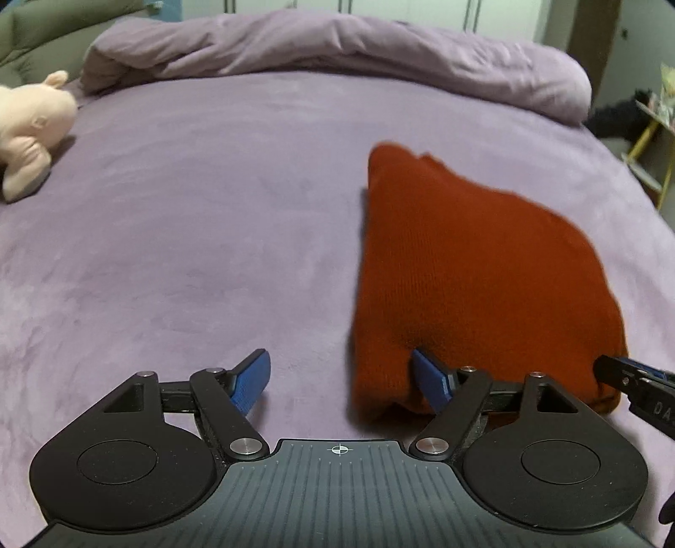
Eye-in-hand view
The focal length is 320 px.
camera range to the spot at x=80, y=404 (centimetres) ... 15.6
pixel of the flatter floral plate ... No flatter floral plate in view.
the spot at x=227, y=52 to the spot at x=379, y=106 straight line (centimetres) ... 49.8
